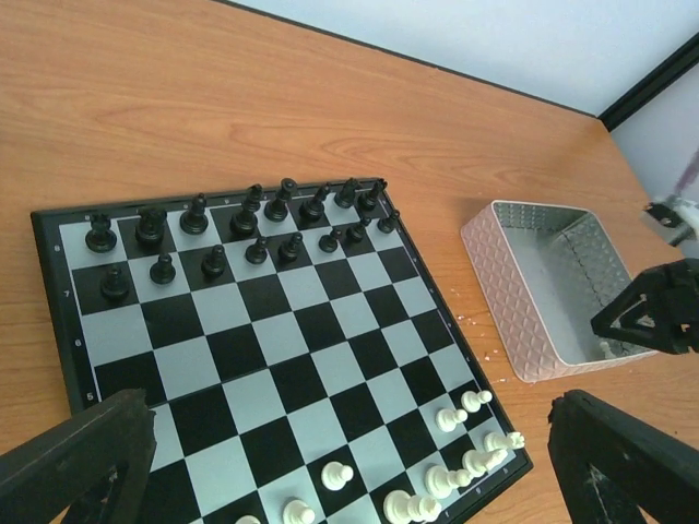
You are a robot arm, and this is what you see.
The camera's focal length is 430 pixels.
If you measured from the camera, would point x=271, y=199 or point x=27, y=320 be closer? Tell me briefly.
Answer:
Closer: point x=27, y=320
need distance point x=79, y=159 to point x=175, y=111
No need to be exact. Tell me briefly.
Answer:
Best guess: 9 cm.
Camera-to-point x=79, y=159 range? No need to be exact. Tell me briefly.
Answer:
Depth: 31 cm.
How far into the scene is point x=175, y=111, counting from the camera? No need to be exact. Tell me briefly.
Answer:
Looks like 37 cm.
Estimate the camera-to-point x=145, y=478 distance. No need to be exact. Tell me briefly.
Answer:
It's roughly 9 cm from the lens.
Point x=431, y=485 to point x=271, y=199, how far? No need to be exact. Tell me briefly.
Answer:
Straight line: 24 cm.
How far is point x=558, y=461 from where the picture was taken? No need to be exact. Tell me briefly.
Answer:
I'd estimate 9 cm.
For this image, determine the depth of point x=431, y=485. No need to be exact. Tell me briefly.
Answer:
Roughly 28 cm from the viewpoint.
